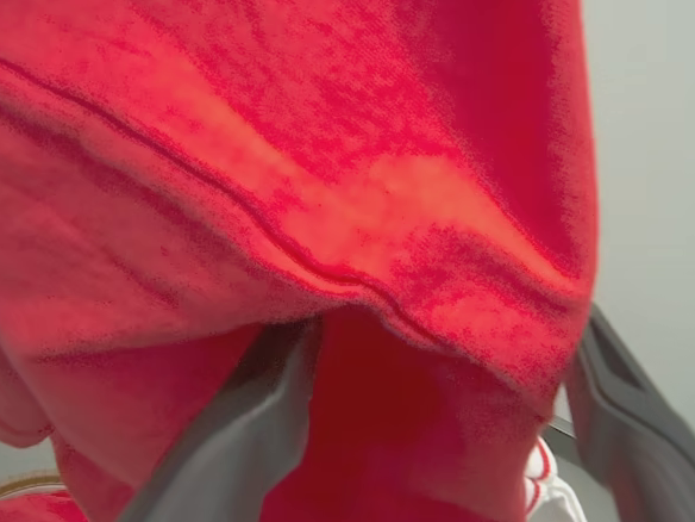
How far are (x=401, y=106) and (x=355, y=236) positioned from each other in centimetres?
2.3

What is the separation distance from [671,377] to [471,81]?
0.673 meters

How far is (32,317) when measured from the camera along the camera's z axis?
0.310 feet

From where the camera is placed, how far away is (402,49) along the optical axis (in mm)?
93

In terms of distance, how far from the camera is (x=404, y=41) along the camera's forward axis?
0.305 feet

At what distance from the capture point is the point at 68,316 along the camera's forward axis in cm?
9.4

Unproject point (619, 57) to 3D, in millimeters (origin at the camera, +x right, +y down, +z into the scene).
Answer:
(263, -197, 538)

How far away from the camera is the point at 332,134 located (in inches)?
3.57

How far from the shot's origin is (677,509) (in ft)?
0.209

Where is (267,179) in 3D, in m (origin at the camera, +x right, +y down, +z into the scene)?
(-0.011, -0.012, 0.084)

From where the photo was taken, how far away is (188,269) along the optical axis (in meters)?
0.087

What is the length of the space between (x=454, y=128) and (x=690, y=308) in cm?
62.4

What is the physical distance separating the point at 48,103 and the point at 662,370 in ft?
2.318

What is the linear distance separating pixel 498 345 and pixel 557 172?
29mm

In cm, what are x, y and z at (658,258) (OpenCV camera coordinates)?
(33.6, -0.3, 59.6)

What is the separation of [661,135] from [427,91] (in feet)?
1.815

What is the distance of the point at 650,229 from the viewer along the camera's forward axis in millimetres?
590

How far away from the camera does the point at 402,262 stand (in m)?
0.087
